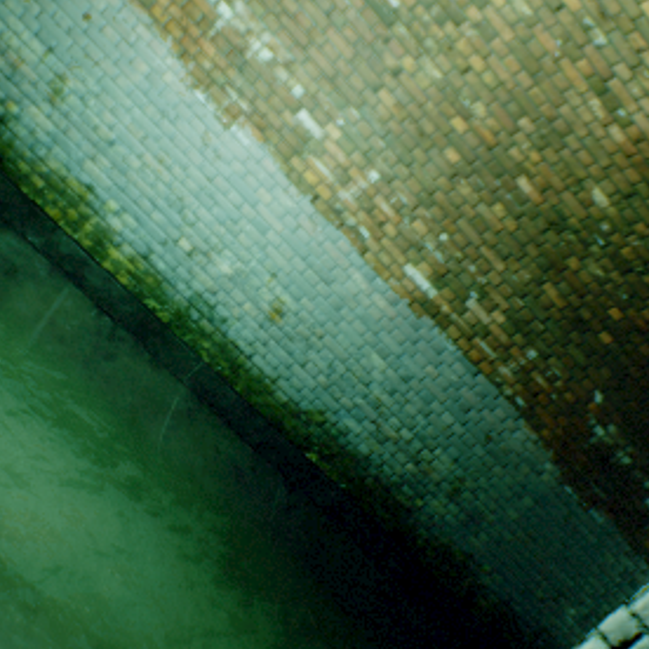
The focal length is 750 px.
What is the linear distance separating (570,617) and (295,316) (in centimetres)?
439

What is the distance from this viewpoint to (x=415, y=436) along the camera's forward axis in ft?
23.3

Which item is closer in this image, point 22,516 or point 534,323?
point 22,516

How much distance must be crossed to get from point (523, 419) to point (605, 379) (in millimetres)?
790

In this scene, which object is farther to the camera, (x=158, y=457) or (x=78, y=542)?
(x=158, y=457)

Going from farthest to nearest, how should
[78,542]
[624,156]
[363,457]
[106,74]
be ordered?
[363,457], [624,156], [106,74], [78,542]

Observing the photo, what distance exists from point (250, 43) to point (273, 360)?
8.58ft

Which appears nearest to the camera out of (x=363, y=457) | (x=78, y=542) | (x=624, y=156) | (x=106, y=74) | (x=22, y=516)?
(x=22, y=516)

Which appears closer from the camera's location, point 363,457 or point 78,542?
point 78,542

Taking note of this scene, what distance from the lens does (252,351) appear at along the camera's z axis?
6.49 m

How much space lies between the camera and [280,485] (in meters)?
6.63

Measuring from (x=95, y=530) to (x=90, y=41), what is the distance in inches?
139

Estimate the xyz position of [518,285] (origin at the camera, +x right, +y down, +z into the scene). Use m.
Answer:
(1.59, -0.34, 6.73)

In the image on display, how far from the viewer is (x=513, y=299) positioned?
6.78 meters

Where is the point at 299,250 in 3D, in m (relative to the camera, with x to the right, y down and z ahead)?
(-0.24, -0.62, 6.28)

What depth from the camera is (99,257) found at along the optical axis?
593cm

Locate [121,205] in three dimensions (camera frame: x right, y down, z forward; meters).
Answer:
(-1.65, -0.96, 5.84)

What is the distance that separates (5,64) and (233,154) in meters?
1.86

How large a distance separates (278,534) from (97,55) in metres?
4.09

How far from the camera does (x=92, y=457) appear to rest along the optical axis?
490 centimetres

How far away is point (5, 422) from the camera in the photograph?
4.33m

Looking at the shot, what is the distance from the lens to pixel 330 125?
5.97 metres

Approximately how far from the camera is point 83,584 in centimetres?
381
